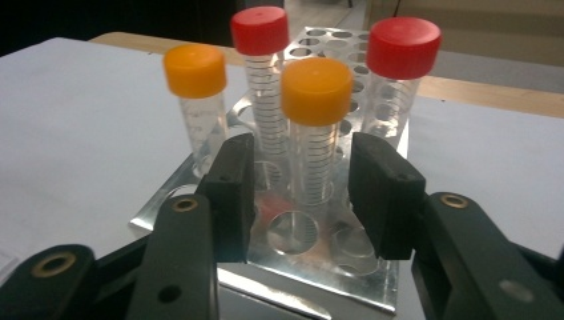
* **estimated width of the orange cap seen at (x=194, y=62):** 1.9 cm
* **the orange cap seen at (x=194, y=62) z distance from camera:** 9.4 cm
